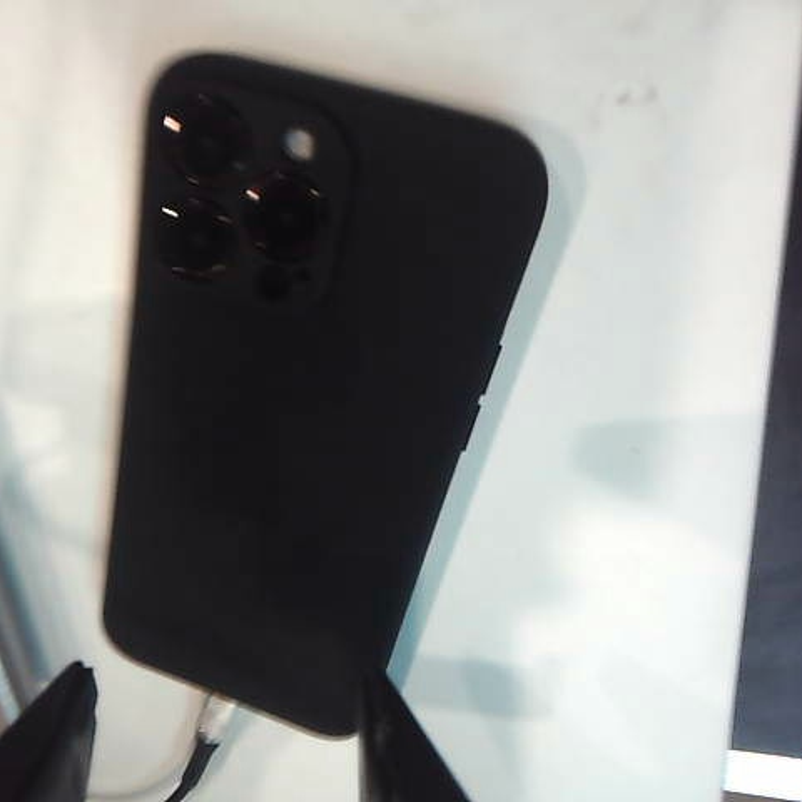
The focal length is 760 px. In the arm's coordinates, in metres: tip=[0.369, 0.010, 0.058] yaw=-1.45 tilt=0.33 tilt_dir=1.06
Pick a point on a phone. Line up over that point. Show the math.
Phone: at (318, 403)
Spot straight below the gripper: (368, 439)
Gap right in the image: about -0.012 m
Gap up in the image: about 0.008 m
Image right, in the arm's axes = (cos(yaw), sin(yaw)) = (cos(-1.45), sin(-1.45)) = (0.121, -0.993)
Image up, in the arm's axes = (-sin(yaw), cos(yaw)) = (0.993, 0.121)
Move = gap right * image right + gap up * image up = -0.012 * (0.121, -0.993) + 0.008 * (0.993, 0.121) = (0.006, 0.013) m
New position = tip + move = (0.369, 0.010) + (0.006, 0.013) = (0.375, 0.023) m
Distance to move = sqrt(0.006^2 + 0.013^2) = 0.014 m
Lined up before the move (within 0.02 m)? 0.014 < 0.02, so yes
